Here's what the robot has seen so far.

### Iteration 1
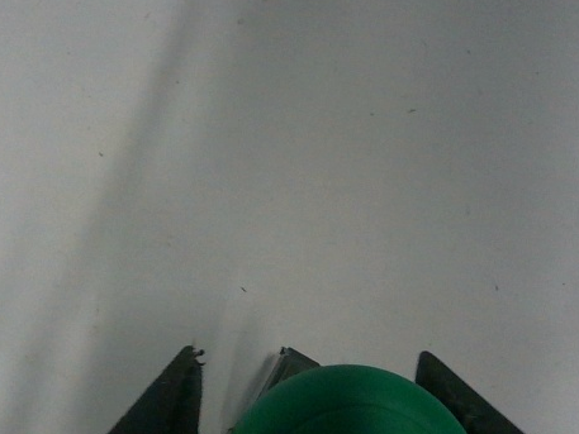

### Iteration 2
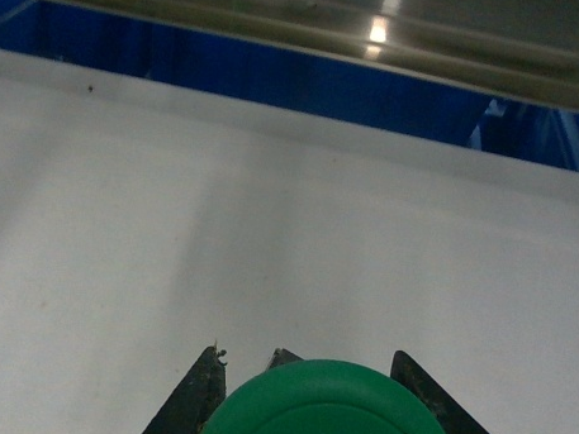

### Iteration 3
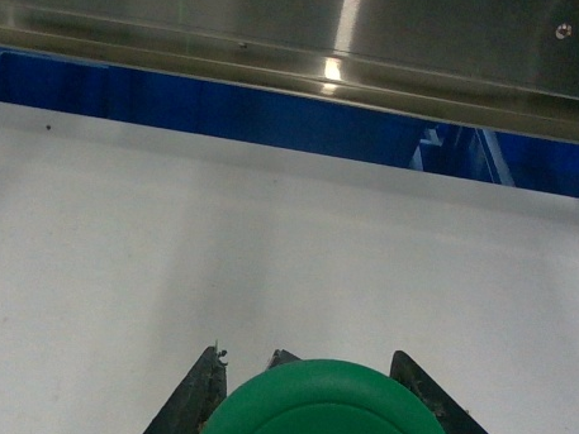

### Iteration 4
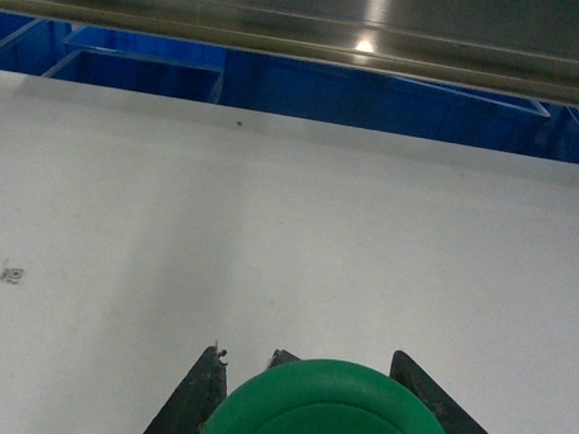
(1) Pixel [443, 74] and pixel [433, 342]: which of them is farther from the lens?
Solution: Pixel [443, 74] lies farther out.
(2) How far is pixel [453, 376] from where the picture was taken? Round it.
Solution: 32 cm or so.
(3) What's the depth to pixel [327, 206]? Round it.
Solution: Roughly 41 cm.
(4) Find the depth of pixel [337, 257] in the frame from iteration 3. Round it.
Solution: 38 cm.
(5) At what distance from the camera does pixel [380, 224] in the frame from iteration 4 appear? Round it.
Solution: Maybe 40 cm.
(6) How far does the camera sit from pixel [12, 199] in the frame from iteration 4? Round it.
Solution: About 37 cm from the camera.
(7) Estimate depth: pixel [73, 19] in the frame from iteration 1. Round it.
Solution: 16 cm, roughly.
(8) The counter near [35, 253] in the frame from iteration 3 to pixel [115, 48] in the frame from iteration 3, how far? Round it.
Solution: It's about 16 cm.
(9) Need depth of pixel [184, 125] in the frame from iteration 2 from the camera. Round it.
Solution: 39 cm.
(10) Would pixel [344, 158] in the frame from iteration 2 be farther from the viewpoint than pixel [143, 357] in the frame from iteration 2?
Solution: Yes
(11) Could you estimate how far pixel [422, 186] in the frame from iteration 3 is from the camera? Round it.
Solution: Maybe 45 cm.
